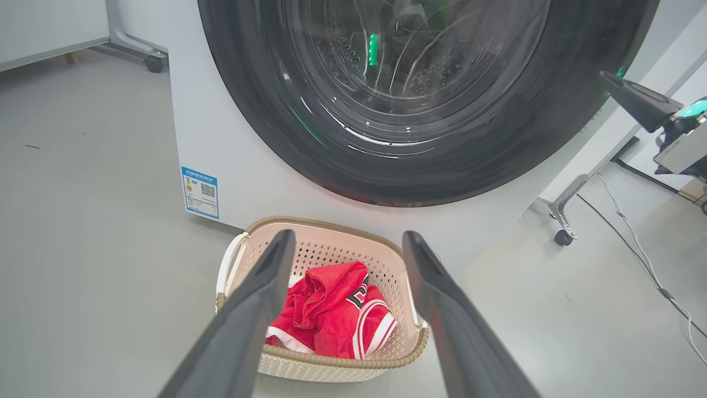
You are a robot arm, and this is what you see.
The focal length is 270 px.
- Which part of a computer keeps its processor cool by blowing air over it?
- The fan
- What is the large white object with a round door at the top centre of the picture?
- A washing machine
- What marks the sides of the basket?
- Rows of small holes
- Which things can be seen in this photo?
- A front-loading washing machine, a basket holding red and white clothing, a grey floor, cables, wheeled stands and gripper fingers.
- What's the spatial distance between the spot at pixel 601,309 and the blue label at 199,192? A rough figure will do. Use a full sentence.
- Measured point to point, the spot at pixel 601,309 and the blue label at 199,192 are 1144 millimetres apart.
